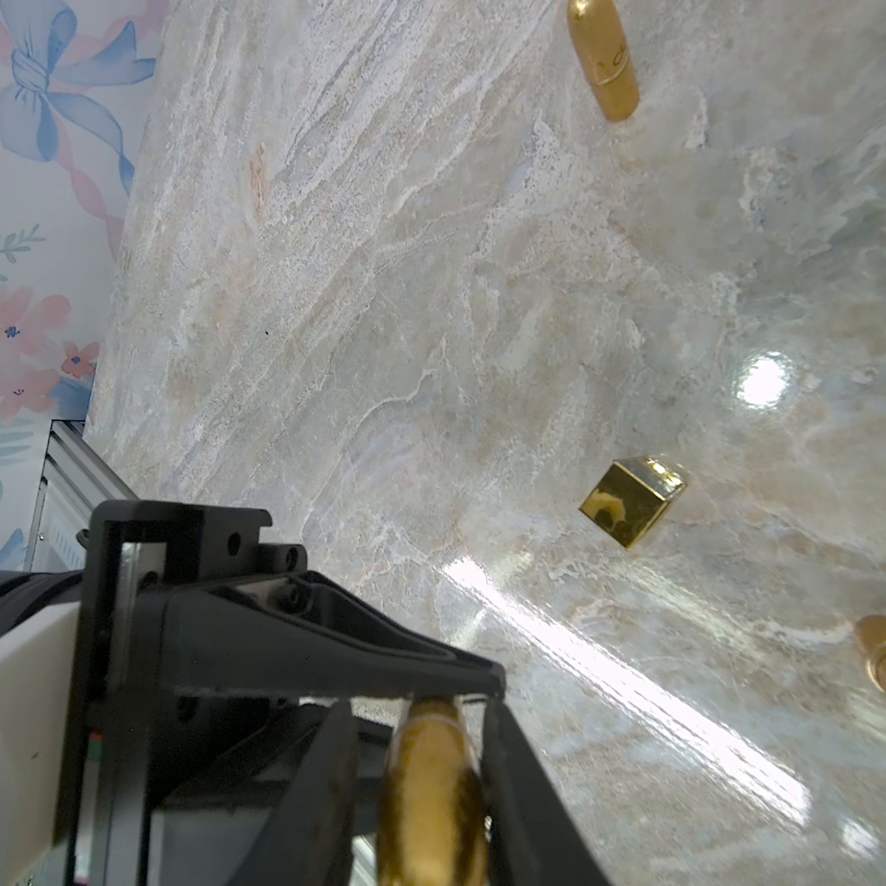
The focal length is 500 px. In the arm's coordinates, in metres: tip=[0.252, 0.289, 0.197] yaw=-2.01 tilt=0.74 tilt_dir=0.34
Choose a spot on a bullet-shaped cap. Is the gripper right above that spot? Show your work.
Bullet-shaped cap: pixel (431, 791)
Where the gripper would land: (625, 564)
Error right in the picture ≈ 0.013 m (measured in the arm's xy plane; from this camera angle, the point appears left of the landing spot)
Error up in the picture ≈ 0.003 m
Picture right, in the arm's axes = (cos(yaw), sin(yaw)) = (cos(-2.01), sin(-2.01)) = (-0.425, -0.905)
Picture up, in the arm's axes = (-sin(yaw), cos(yaw)) = (0.905, -0.425)
Move = error right × picture right + error up × picture up = 0.013 × (-0.425, -0.905) + 0.003 × (0.905, -0.425) = (-0.003, -0.013) m
Target = tip + move = (0.252, 0.289) + (-0.003, -0.013) = (0.249, 0.276) m
Length of the move = √((-0.003)² + (-0.013)²) = 0.013 m
Lined up (within 0.02 m)? 0.013 < 0.02, so yes
